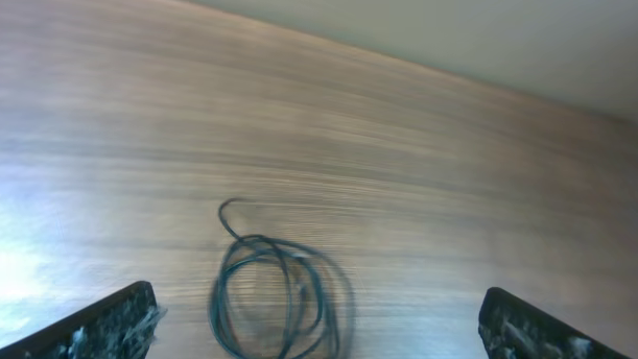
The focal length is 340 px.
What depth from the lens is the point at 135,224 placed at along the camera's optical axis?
1.070 ft

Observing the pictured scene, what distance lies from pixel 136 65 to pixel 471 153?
48.6 cm

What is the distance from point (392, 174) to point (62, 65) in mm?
406

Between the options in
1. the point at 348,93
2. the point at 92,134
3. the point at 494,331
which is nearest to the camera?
the point at 494,331

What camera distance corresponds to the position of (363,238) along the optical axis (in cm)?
40.6

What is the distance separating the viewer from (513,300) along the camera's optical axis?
8.1cm

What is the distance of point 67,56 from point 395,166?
1.347 ft

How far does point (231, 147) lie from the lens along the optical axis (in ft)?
1.295

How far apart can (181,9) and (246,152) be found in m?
0.225

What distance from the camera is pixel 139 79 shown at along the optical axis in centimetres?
39.0

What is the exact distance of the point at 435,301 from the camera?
0.406 metres

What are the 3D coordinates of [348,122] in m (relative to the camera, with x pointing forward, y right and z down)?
(0.473, 0.041, -0.079)

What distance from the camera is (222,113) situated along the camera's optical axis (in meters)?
0.410

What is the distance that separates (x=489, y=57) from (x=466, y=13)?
0.123 meters

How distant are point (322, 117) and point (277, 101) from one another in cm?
6.3

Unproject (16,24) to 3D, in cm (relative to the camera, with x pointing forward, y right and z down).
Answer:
(36.6, -32.4, -16.6)

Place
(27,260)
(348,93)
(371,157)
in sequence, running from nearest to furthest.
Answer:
(27,260), (371,157), (348,93)

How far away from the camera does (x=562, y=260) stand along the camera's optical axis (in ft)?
1.672

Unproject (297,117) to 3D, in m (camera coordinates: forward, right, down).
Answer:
(0.446, -0.028, -0.081)

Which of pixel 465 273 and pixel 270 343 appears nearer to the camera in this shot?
pixel 270 343

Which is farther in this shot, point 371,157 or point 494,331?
point 371,157

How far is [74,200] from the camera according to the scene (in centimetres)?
31.7

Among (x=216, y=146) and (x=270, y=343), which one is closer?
(x=270, y=343)
